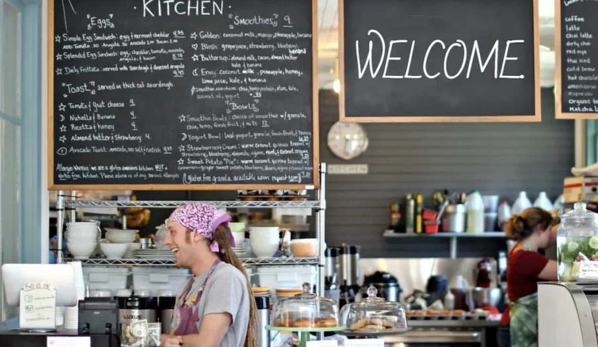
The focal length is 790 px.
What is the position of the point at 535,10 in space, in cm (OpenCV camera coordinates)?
(130, -90, 433)

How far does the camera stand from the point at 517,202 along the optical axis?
329 inches

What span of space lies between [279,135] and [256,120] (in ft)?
0.50

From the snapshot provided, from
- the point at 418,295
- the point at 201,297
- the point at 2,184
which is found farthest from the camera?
the point at 418,295

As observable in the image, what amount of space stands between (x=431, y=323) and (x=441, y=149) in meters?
2.47

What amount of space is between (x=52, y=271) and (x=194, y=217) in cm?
65

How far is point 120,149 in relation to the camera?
435 cm

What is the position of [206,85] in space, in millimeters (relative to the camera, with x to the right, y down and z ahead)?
(-510, -481, 4351)

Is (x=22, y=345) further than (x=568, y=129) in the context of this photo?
No

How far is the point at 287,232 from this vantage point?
15.7 ft

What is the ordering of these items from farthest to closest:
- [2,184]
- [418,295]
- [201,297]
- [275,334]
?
[418,295], [275,334], [2,184], [201,297]

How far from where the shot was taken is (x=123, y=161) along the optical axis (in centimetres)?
435

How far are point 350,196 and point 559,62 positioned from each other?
14.9 ft

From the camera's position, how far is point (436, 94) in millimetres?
4294

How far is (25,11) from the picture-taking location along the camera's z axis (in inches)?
165

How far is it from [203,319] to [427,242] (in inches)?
230

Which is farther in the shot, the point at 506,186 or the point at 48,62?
the point at 506,186

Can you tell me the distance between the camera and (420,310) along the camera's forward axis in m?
7.11

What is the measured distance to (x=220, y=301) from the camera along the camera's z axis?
3.10m

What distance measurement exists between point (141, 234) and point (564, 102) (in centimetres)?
564

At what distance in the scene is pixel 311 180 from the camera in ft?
14.3

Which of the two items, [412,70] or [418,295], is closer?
[412,70]

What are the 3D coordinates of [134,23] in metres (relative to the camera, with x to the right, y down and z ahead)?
(-0.91, -0.83, 4.38)
